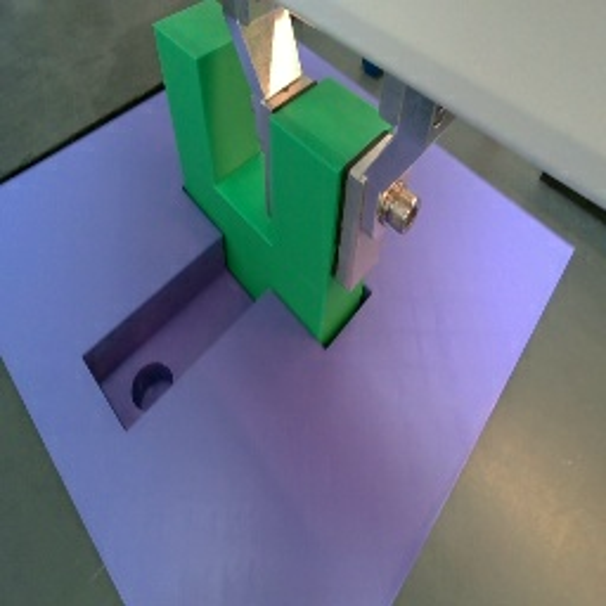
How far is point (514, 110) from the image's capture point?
2.37 inches

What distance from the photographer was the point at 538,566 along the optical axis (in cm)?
17.6

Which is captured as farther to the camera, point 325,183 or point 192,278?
point 192,278

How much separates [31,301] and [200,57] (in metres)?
0.108

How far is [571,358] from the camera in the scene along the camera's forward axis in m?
0.229

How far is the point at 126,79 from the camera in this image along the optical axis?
30.2cm

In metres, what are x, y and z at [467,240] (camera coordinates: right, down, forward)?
(0.090, -0.026, 0.194)

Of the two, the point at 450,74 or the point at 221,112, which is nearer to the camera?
the point at 450,74

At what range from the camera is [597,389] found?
0.221m

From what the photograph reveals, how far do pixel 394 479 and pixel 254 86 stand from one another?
117mm

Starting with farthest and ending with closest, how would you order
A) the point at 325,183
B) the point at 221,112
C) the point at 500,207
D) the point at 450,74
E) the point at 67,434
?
1. the point at 500,207
2. the point at 221,112
3. the point at 67,434
4. the point at 325,183
5. the point at 450,74

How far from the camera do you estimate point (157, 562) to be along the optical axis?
0.121 meters

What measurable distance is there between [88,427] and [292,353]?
0.267 ft

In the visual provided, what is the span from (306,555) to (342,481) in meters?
0.023

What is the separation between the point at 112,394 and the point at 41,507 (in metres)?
0.057

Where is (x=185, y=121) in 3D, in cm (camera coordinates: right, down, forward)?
(-5.0, -6.3, 16.8)

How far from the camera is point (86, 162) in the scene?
20.2 centimetres

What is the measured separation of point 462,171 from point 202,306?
0.161 m

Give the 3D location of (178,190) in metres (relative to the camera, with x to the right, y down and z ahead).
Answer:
(-0.062, -0.046, 0.197)

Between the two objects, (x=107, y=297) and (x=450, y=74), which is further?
(x=107, y=297)

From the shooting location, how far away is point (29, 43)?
26.3 cm

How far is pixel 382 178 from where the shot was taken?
107mm

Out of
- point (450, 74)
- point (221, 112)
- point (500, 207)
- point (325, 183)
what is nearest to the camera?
point (450, 74)
